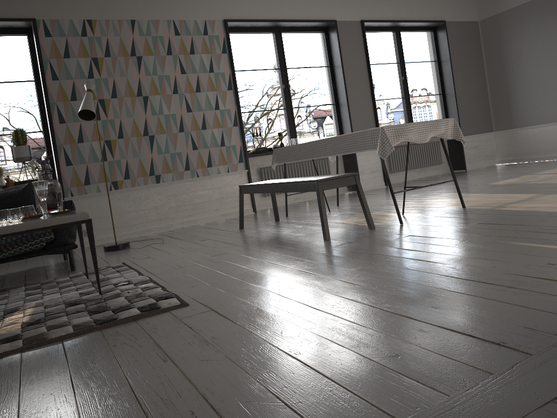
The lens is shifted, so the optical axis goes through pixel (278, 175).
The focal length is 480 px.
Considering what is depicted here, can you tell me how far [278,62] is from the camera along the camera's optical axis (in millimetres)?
7036

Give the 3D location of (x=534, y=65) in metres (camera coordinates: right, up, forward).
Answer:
(4.23, 1.82, 7.95)

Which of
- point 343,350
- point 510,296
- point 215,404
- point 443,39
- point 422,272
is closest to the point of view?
point 215,404

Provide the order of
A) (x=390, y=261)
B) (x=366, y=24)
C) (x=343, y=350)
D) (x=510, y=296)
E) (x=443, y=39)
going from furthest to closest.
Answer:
(x=443, y=39)
(x=366, y=24)
(x=390, y=261)
(x=510, y=296)
(x=343, y=350)

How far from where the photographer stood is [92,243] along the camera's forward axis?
280 cm

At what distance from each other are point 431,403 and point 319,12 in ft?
22.0

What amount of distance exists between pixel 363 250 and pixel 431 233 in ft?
1.78

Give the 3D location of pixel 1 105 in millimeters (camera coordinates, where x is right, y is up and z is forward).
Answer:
(-18549, 4734, 32210)

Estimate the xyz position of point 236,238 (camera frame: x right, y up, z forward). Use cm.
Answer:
(-38, -57, 438)

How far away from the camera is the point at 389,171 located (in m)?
7.99

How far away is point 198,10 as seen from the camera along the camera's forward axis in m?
6.28

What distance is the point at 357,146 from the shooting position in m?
4.07

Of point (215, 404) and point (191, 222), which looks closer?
point (215, 404)

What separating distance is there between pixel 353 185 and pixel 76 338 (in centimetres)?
574

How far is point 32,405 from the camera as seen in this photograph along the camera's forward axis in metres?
1.48

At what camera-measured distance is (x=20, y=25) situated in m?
5.42

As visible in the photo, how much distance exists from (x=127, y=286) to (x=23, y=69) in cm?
3518

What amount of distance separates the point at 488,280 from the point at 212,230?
363 centimetres

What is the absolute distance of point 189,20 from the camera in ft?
20.4

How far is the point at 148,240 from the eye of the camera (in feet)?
17.2

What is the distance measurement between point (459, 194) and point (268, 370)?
3.13m

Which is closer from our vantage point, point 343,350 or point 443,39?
point 343,350

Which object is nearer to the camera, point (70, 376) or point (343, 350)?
point (343, 350)
